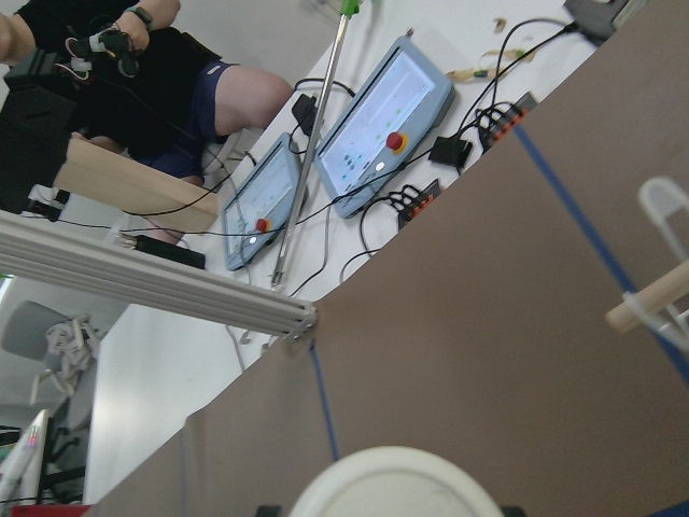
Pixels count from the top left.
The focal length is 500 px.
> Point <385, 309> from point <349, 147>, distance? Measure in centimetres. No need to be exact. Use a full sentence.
Measured in 3D, the distance from point <385, 309> to point <349, 147> is 41 cm.
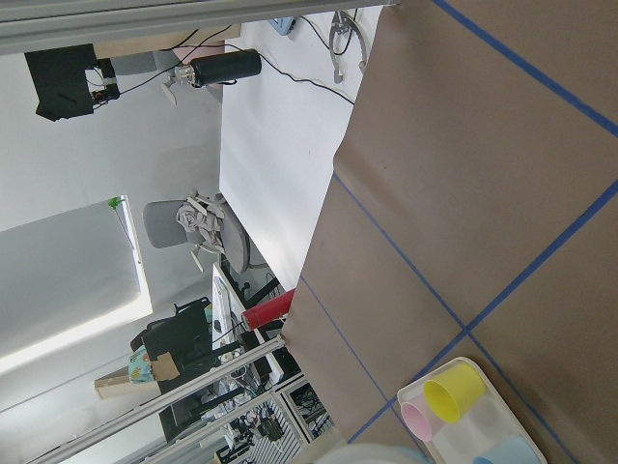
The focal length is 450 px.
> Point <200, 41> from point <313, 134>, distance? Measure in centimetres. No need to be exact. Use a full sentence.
Measured in 3D, the distance from point <200, 41> to point <313, 134> is 43 cm.
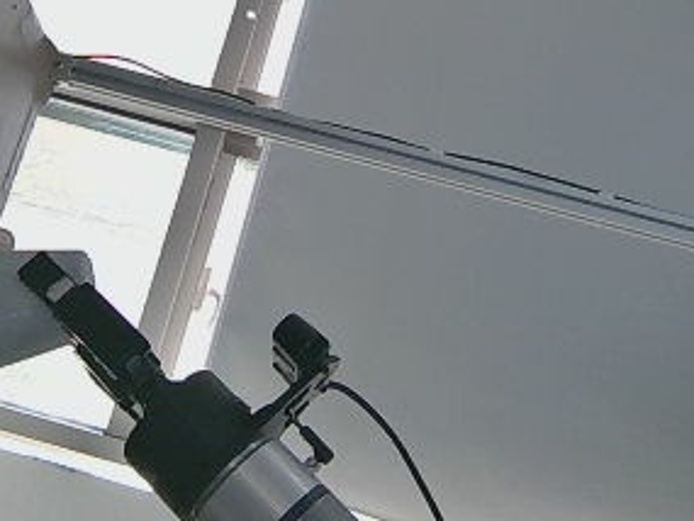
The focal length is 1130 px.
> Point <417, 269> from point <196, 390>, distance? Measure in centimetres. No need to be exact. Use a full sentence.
Measured in 3D, the distance from point <417, 269> to point <196, 390> is 183 cm.
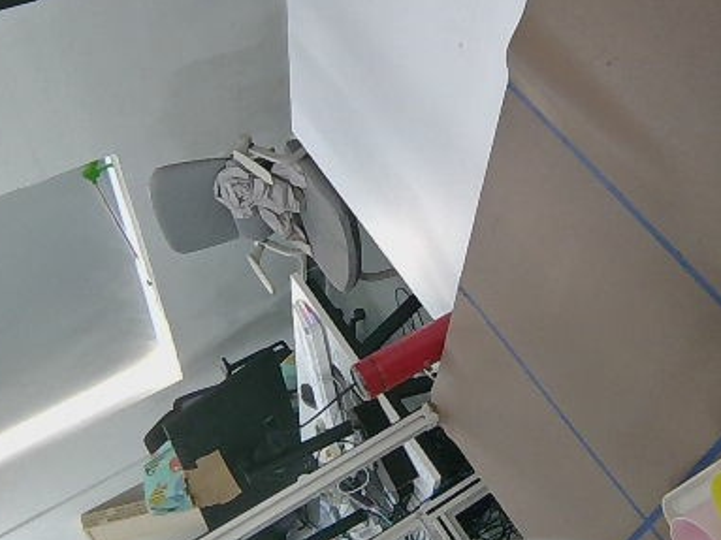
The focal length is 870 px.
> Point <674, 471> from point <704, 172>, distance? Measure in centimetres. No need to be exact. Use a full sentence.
Measured in 3D, the distance from point <674, 471> to point <704, 172> is 39 cm.
